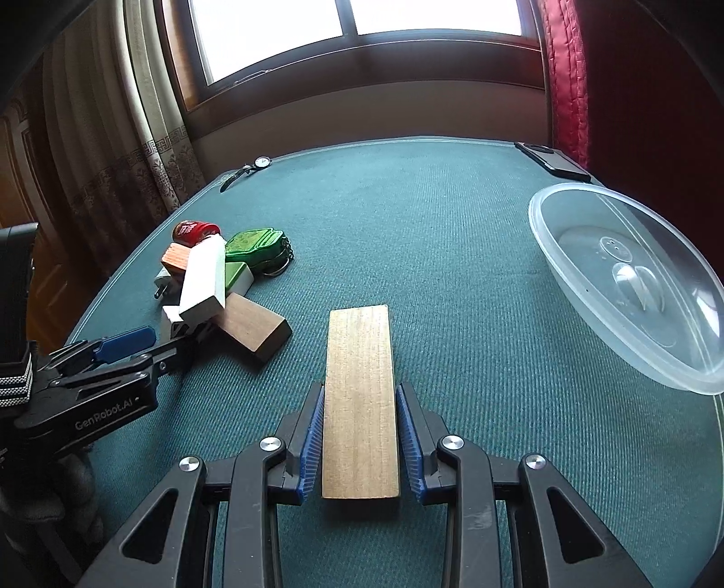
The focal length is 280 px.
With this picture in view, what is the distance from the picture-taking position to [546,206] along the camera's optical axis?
0.575 feet

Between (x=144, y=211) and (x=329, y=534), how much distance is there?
3.454 feet

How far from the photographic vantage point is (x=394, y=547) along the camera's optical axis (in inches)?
3.30

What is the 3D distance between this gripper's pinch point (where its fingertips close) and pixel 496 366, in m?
0.067

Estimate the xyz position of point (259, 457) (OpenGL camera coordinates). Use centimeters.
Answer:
(-3.0, -4.0, -7.0)

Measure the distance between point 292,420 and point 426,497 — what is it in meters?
0.052

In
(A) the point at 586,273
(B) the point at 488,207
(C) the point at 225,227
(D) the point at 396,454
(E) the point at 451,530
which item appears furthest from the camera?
(C) the point at 225,227

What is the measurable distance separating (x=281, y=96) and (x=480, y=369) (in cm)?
78.5

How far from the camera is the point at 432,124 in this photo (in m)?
0.538

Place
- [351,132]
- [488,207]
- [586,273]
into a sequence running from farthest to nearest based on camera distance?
[351,132], [488,207], [586,273]

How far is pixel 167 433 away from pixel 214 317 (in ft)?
0.275

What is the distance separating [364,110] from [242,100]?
36.1cm

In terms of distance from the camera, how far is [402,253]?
7.85 inches

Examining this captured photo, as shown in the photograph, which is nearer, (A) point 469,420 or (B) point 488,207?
(A) point 469,420

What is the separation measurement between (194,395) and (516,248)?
24.9 cm

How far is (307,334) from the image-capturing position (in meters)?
0.164

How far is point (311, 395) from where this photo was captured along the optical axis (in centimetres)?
10.9

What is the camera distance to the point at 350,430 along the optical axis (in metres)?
0.103

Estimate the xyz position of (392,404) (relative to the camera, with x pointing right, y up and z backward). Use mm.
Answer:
(12, -35, -108)

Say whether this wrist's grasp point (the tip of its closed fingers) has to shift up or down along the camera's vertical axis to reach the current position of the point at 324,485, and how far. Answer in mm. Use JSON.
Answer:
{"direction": "down", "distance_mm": 27}

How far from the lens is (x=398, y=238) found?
0.213 meters

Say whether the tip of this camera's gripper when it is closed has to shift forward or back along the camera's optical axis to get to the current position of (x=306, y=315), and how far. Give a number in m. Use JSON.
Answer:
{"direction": "forward", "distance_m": 0.045}

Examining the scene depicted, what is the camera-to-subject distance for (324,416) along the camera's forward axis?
10.8cm

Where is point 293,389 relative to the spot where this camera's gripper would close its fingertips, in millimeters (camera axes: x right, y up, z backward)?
(-38, -1, -12)

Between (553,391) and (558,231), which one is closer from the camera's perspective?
(553,391)

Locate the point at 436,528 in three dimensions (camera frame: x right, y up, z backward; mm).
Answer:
(29, -85, -86)

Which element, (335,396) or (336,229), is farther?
(336,229)
